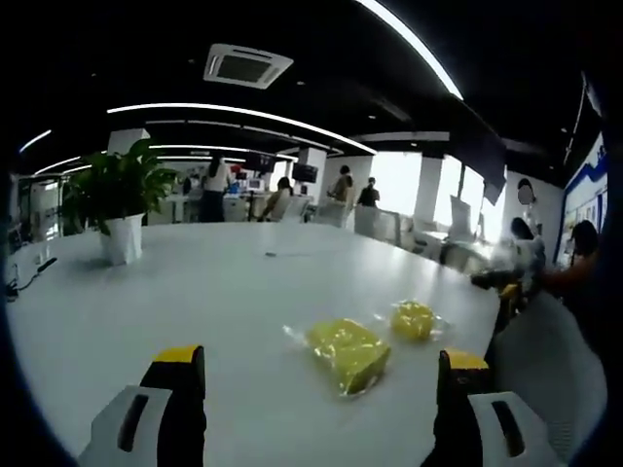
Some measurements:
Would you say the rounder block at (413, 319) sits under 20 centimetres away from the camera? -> No
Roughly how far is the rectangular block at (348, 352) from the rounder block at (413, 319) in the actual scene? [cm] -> 15.1 centimetres
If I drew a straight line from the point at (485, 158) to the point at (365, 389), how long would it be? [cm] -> 117.8 centimetres
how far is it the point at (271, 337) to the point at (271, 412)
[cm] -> 12.4 centimetres
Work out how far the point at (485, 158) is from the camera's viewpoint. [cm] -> 74.7 centimetres
